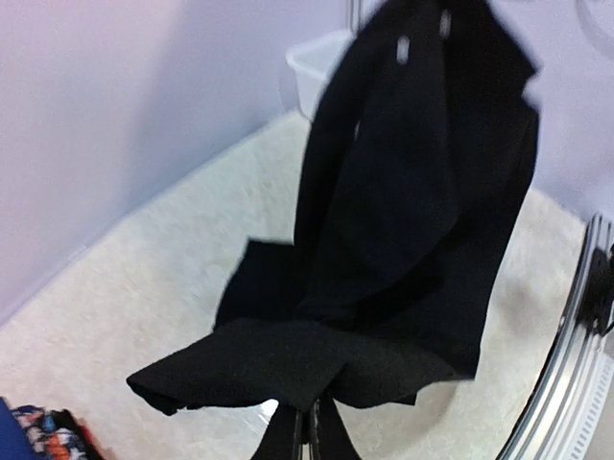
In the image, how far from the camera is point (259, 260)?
494mm

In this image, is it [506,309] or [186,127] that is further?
[186,127]

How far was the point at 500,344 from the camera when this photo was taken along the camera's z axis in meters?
0.40

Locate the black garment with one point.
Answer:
(403,192)

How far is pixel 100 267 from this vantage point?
492mm

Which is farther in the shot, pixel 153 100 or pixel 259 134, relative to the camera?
pixel 259 134

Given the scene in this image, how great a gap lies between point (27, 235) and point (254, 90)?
0.53 meters

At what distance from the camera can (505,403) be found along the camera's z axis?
1.128 ft

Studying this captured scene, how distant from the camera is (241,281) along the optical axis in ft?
1.55

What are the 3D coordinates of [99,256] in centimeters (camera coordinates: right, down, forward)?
(-36.8, 5.6, 50.6)

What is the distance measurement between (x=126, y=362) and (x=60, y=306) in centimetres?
17.9

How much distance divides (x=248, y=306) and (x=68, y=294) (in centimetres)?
33.2

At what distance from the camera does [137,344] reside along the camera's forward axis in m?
0.41

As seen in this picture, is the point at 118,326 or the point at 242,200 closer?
the point at 118,326

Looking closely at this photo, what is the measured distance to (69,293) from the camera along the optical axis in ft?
1.50

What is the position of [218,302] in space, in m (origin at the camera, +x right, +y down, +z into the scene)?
(-0.126, 0.113, 0.456)

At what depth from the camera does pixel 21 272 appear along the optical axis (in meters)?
0.44

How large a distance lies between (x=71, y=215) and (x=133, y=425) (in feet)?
1.20
